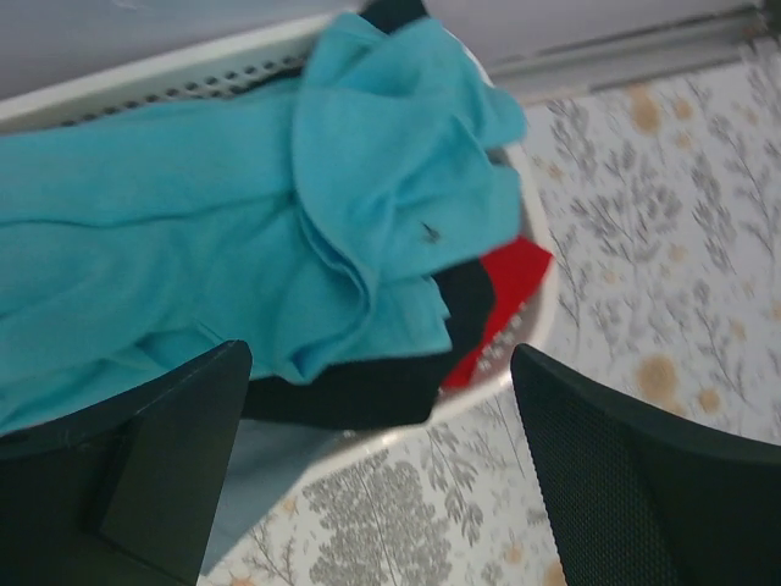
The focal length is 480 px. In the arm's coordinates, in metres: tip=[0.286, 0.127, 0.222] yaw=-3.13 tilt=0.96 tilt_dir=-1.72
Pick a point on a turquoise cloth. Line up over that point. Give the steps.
Turquoise cloth: at (266, 219)
Going straight down, the gripper lands at: (351, 348)
Offset right in the image ~ -0.035 m
Offset up in the image ~ 0.060 m
Image right, in the arm's axes = (cos(yaw), sin(yaw)) = (cos(-3.13), sin(-3.13)) = (-1.000, -0.012)
Image up, in the arm's axes = (-sin(yaw), cos(yaw)) = (0.012, -1.000)
Move = offset right * image right + offset up * image up = -0.035 * (-1.000, -0.012) + 0.060 * (0.012, -1.000) = (0.036, -0.060) m
Target = tip + move = (0.286, 0.127) + (0.036, -0.060) = (0.322, 0.067) m
Length of the move = sqrt(0.036**2 + (-0.060)**2) = 0.070 m
Lined up before moving (within 0.02 m)? 0.070 >= 0.02, so no
